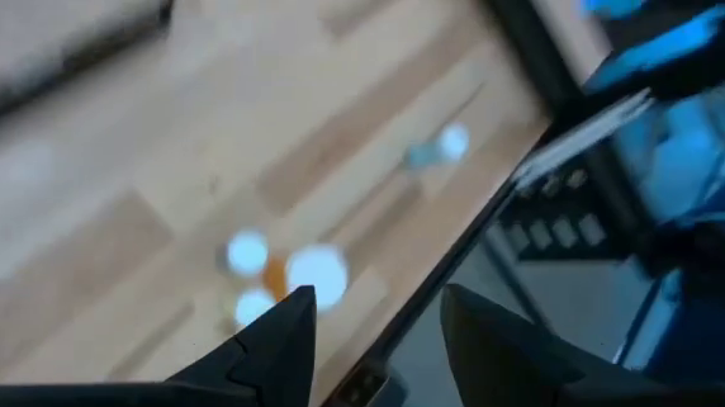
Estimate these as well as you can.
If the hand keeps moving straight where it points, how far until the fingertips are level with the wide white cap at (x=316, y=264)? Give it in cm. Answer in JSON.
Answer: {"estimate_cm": 16.8}
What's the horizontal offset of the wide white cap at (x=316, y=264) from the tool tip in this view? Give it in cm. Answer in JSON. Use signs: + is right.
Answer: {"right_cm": -2.8}
